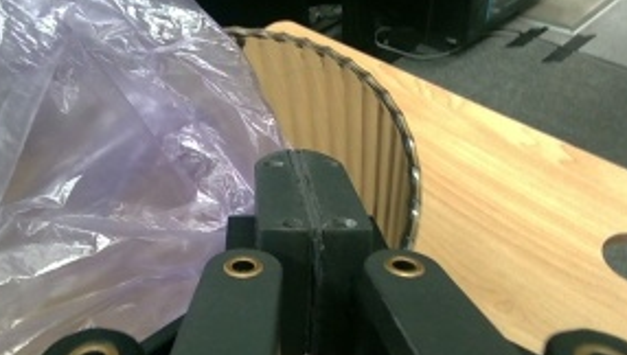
Is the point at [536, 18] in front of the point at [264, 9], as seen from the camera?
no
Check whether the distance from the camera to the point at [538, 321] exceeds 50 centimetres.
no
What distance separates the point at [345, 16] from the camera in cm? Round it. Write numbers in words.
one hundred seventy-five centimetres
How far is the point at [606, 101] from me, looking through this camera in cm? Round it. Write numbers in words.
one hundred forty-nine centimetres
Of the point at [584, 77] and the point at [430, 123], is the latter farther from the camera?
no
